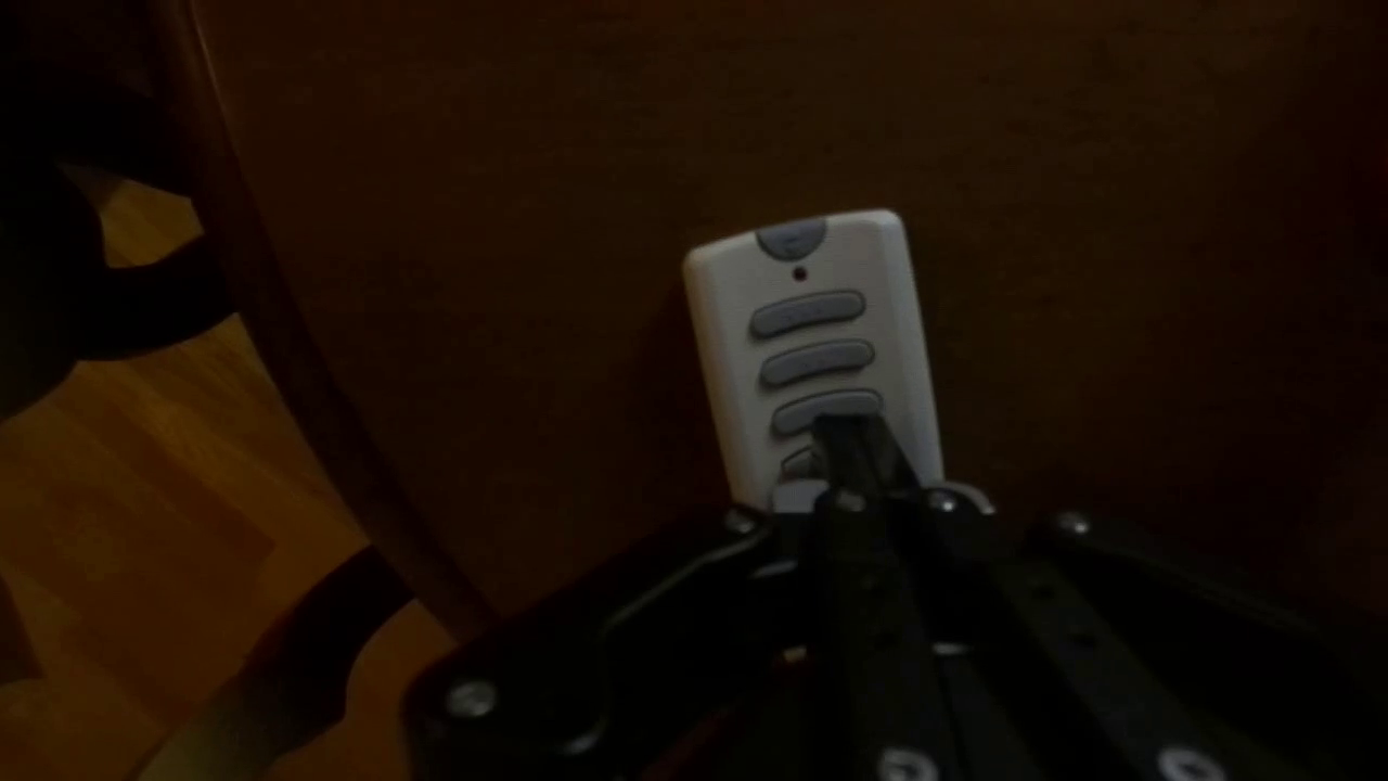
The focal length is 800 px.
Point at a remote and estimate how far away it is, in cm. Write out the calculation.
Position in the image: (802, 285)
Edge pixels: (705, 380), (924, 341)
Apparent span = √((924 - 705)² + (380 - 341)²) = 222 px
Actual span ≈ 4.9 cm
Depth = focal length × actual span / apparent span = 800 × 4.9 / 222 = 17.7 cm
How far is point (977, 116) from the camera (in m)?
0.189
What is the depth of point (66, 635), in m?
1.011
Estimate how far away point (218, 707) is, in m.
0.268
